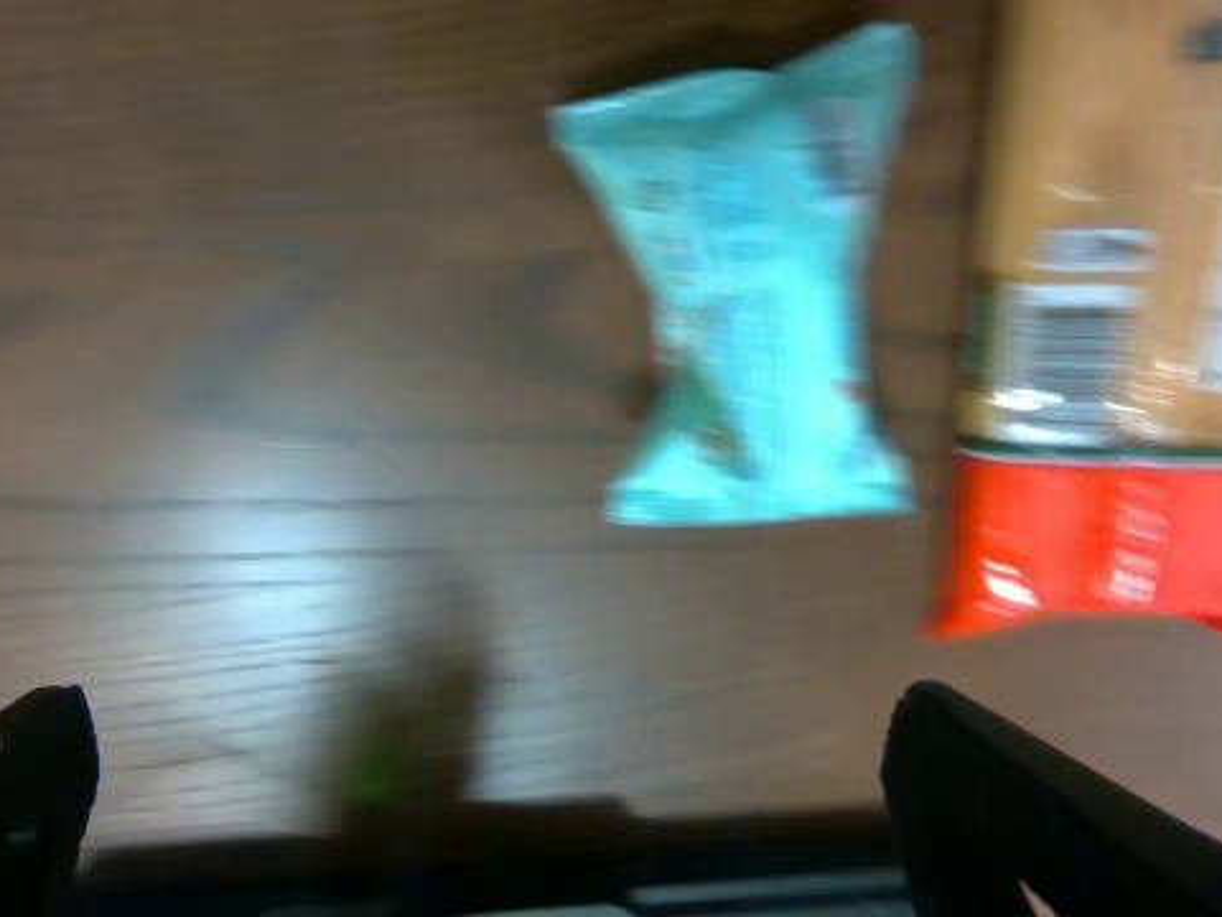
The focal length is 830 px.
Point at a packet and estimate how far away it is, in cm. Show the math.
Pixel: (726, 156)
Opposite edges: (731, 71), (766, 520)
Size in pixels = √((766 − 731)² + (520 − 71)²) = 450 px
Actual size ≈ 11.6 cm
Distance = focal length × actual size ÷ size in pixels = 830 × 11.6 ÷ 450 = 21.4 cm
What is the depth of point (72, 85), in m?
0.226
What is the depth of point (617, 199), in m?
0.212
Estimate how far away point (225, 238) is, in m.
0.237
